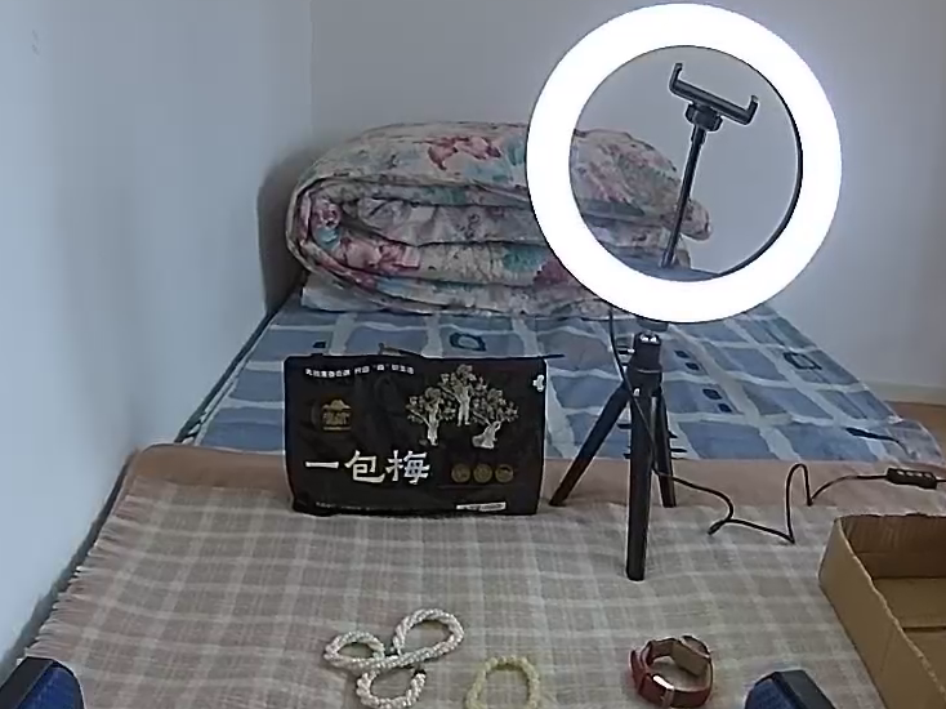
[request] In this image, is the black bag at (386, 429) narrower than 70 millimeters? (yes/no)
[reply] no
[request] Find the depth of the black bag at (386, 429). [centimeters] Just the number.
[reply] 71.4
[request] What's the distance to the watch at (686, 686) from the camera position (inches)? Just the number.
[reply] 20.5
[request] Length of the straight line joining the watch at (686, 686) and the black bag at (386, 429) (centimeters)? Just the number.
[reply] 34.3
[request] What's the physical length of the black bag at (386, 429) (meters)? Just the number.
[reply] 0.233
